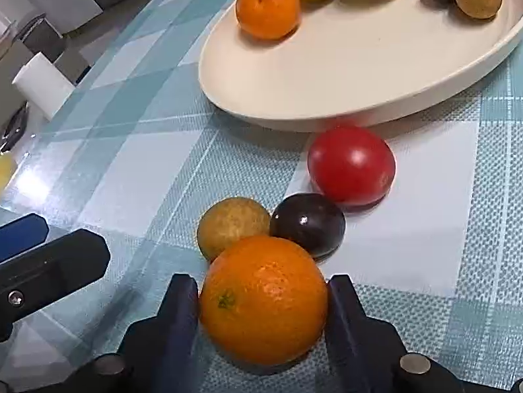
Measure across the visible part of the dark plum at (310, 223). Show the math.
Actual size ≈ 2.6 cm
Opposite edges: (278, 205), (342, 241)
Apparent size = √((342 - 278)² + (241 - 205)²) = 73 px
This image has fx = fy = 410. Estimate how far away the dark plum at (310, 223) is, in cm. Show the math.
Distance from the camera = focal length × actual size / apparent size = 410 × 2.6 / 73 = 14.6 cm
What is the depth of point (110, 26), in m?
2.74
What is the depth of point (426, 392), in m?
0.07
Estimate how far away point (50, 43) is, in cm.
159.5
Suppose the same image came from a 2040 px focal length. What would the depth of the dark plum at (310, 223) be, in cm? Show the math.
Distance from the camera = focal length × actual size / apparent size = 2040 × 2.6 / 73 = 72.7 cm
